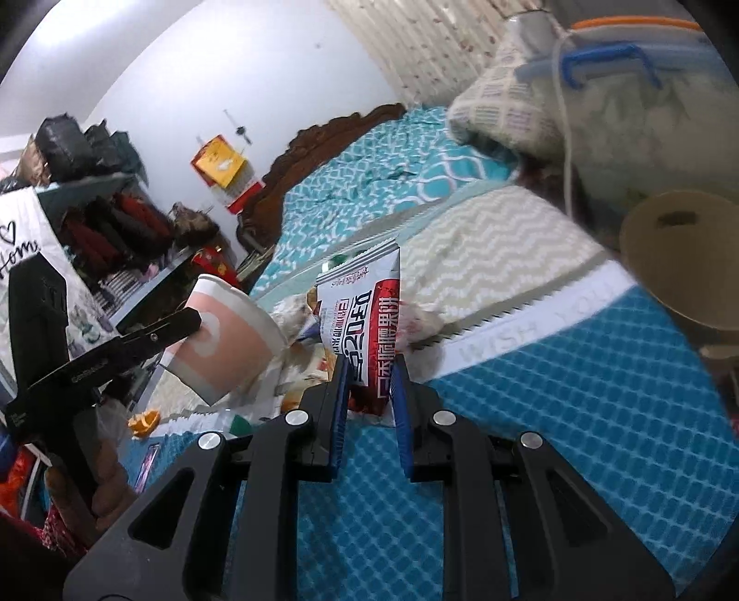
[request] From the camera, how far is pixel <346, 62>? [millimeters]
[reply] Roughly 1812 mm.
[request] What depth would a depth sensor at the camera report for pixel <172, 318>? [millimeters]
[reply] Roughly 162 mm.
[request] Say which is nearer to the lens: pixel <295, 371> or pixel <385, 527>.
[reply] Pixel <385, 527>.
